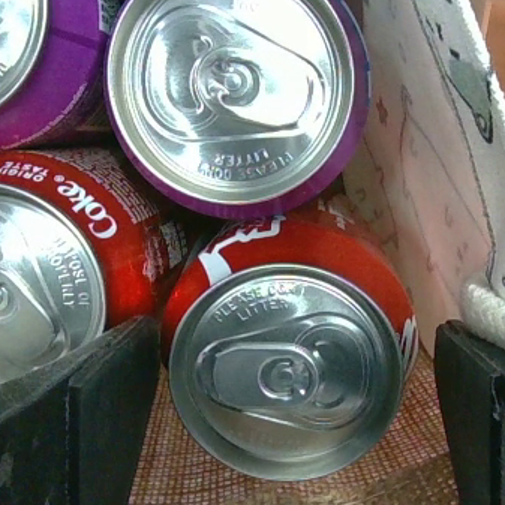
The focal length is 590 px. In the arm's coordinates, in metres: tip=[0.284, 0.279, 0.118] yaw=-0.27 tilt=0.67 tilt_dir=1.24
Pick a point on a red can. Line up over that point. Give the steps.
Red can: at (29, 253)
Spot straight below the gripper: (306, 324)
Error right in the picture ≈ -0.063 m
Error up in the picture ≈ 0.021 m
Picture right, in the arm's axes = (cos(yaw), sin(yaw)) = (cos(-0.27), sin(-0.27)) = (0.964, -0.267)
Picture up, in the arm's axes = (-sin(yaw), cos(yaw)) = (0.267, 0.964)
Move = error right * picture right + error up * picture up = -0.063 * (0.964, -0.267) + 0.021 * (0.267, 0.964) = (-0.055, 0.037) m
Target = tip + move = (0.284, 0.279) + (-0.055, 0.037) = (0.229, 0.316) m
Length of the move = sqrt((-0.055)^2 + 0.037^2) = 0.066 m
Lined up before the move (within 0.02 m)? 0.066 >= 0.02, so no
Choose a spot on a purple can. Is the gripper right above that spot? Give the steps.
Purple can: at (239, 71)
Spot straight below the gripper: (306, 324)
Error right in the picture ≈ -0.016 m
Error up in the picture ≈ 0.060 m
Picture right, in the arm's axes = (cos(yaw), sin(yaw)) = (cos(-0.27), sin(-0.27)) = (0.964, -0.267)
Picture up, in the arm's axes = (-sin(yaw), cos(yaw)) = (0.267, 0.964)
Move = error right * picture right + error up * picture up = -0.016 * (0.964, -0.267) + 0.060 * (0.267, 0.964) = (0.001, 0.062) m
Target = tip + move = (0.284, 0.279) + (0.001, 0.062) = (0.285, 0.341) m
Length of the move = sqrt(0.001^2 + 0.062^2) = 0.062 m
Lined up (within 0.02 m)? 0.062 >= 0.02, so no
